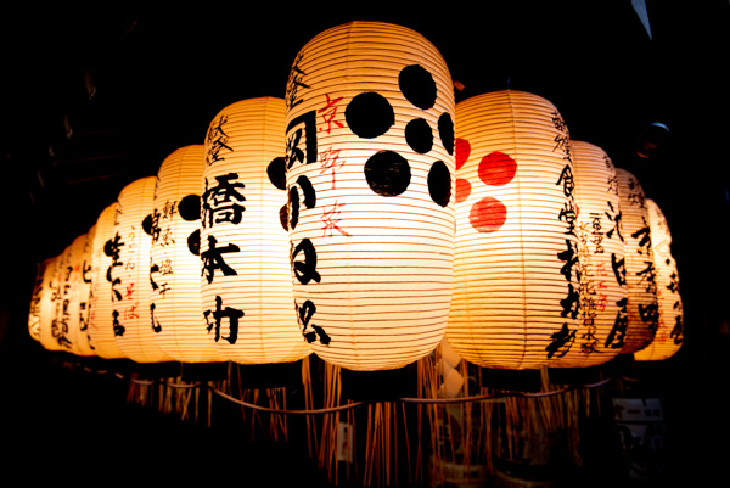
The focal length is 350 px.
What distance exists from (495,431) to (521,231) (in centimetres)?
364

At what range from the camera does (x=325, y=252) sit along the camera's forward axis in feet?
3.81

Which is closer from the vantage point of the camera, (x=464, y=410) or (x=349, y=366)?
(x=349, y=366)

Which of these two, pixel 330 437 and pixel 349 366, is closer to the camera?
pixel 349 366

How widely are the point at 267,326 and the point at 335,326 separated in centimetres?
47

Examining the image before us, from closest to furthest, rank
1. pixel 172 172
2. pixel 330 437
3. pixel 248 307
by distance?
1. pixel 248 307
2. pixel 172 172
3. pixel 330 437

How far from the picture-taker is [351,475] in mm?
3006

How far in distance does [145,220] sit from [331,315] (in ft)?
6.16

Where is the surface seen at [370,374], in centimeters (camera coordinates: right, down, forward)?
(2, 46, 125)

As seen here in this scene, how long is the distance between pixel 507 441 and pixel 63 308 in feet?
18.4

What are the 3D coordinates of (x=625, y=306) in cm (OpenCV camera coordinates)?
(148, 35, 201)

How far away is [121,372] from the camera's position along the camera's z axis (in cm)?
338

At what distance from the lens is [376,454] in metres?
2.62

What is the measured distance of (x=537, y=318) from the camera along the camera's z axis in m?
1.42

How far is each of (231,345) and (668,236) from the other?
3.26 meters

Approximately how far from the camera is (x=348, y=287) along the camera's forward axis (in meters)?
1.12

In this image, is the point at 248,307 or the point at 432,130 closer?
the point at 432,130

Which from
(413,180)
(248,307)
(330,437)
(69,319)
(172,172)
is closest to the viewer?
(413,180)

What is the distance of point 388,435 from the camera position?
2.60 metres

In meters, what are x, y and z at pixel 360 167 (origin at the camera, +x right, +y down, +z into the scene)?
(-0.01, -0.25, 1.16)

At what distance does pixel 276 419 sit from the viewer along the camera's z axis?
10.5 feet

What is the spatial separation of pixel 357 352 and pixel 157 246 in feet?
4.86

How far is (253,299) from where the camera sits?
1.49 metres
